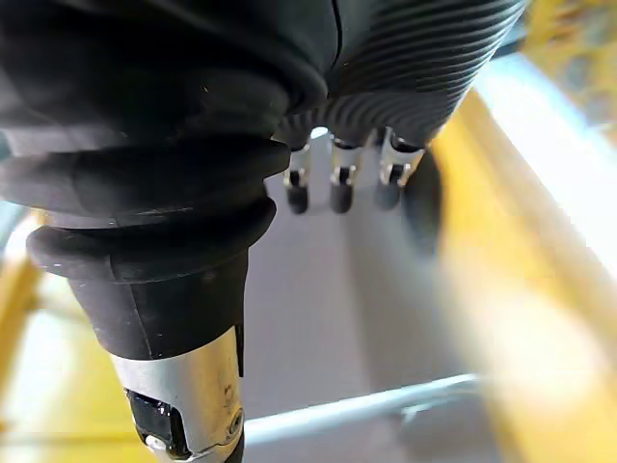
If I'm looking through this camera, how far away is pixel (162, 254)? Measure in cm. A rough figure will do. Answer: 6cm
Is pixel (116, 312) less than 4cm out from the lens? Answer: no
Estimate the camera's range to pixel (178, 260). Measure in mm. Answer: 64mm
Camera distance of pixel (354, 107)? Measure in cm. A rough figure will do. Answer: 9cm
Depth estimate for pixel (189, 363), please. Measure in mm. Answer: 83mm
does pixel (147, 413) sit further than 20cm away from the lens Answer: no
